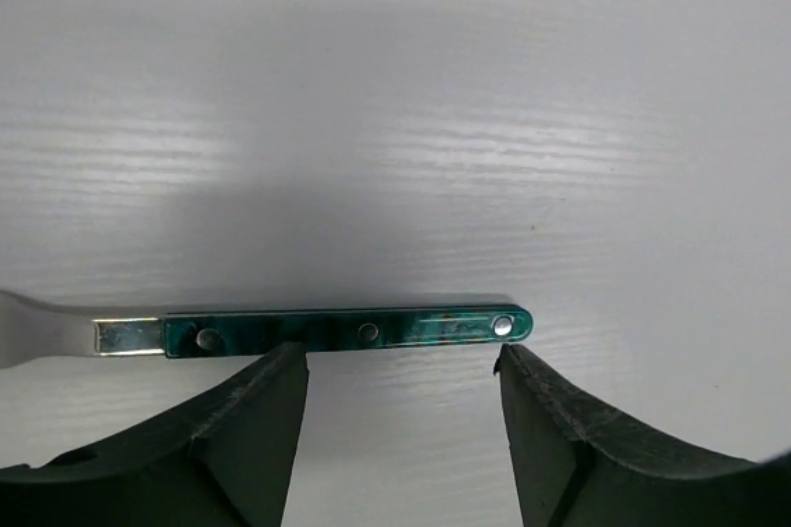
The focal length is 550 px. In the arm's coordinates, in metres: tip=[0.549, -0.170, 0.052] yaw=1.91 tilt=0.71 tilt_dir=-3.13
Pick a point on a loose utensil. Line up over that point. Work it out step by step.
Loose utensil: pixel (344, 330)
Where the gripper would land: (385, 329)
Error right in the picture ≈ -0.014 m
Error up in the picture ≈ 0.001 m
Picture right, in the arm's axes = (cos(yaw), sin(yaw)) = (cos(1.91), sin(1.91)) = (-0.333, 0.943)
Picture up, in the arm's axes = (-sin(yaw), cos(yaw)) = (-0.943, -0.333)
Move = error right * picture right + error up * picture up = -0.014 * (-0.333, 0.943) + 0.001 * (-0.943, -0.333) = (0.004, -0.014) m
New position = tip + move = (0.549, -0.170) + (0.004, -0.014) = (0.553, -0.184) m
Distance to move = sqrt(0.004^2 + (-0.014)^2) = 0.015 m
Lined up before the move (within 0.02 m)? 0.015 < 0.02, so yes
